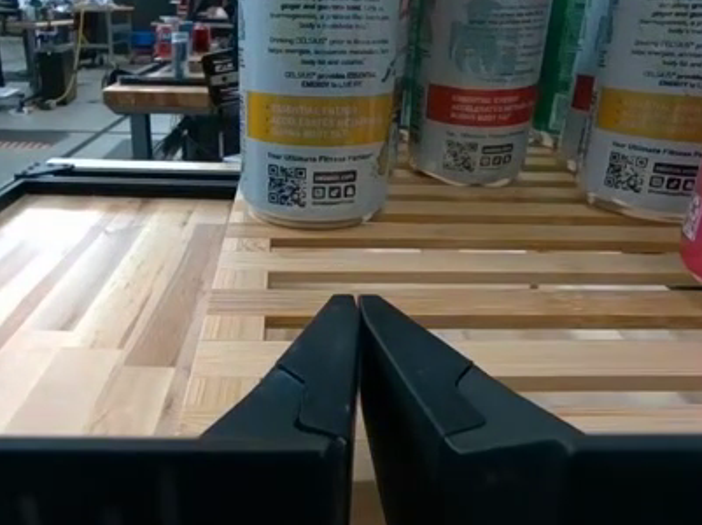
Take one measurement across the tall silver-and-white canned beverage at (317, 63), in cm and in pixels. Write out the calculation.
True size ≈ 5.4 cm
Edge pixels: (241, 60), (395, 67)
Size in the image = √((395 − 241)² + (67 − 60)²) = 154 px
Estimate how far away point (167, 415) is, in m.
0.360
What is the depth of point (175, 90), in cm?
173.9
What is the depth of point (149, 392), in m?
0.380
